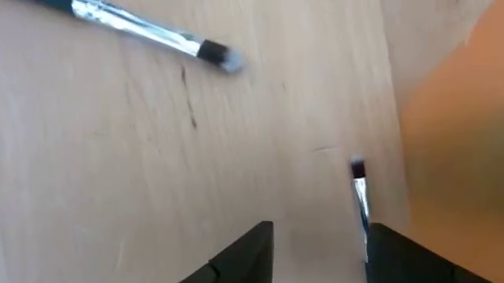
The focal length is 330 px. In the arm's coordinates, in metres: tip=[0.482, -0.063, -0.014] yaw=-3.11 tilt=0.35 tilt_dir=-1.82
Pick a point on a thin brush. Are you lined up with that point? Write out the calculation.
Thin brush: pixel (360, 198)
Where the gripper would land: (324, 236)
Gap right in the image ≈ 0.010 m
Gap up in the image ≈ 0.013 m
Image right, in the arm's axes = (cos(yaw), sin(yaw)) = (cos(-3.11), sin(-3.11)) = (-1.000, -0.032)
Image up, in the arm's axes = (-sin(yaw), cos(yaw)) = (0.032, -1.000)
Move = gap right × image right + gap up × image up = 0.010 × (-1.000, -0.032) + 0.013 × (0.032, -1.000) = (-0.010, -0.013) m
New position = tip + move = (0.482, -0.063) + (-0.010, -0.013) = (0.472, -0.076) m
Distance to move = √((-0.010)² + (-0.013)²) = 0.016 m
Lined up (within 0.02 m)? 0.016 < 0.02, so yes
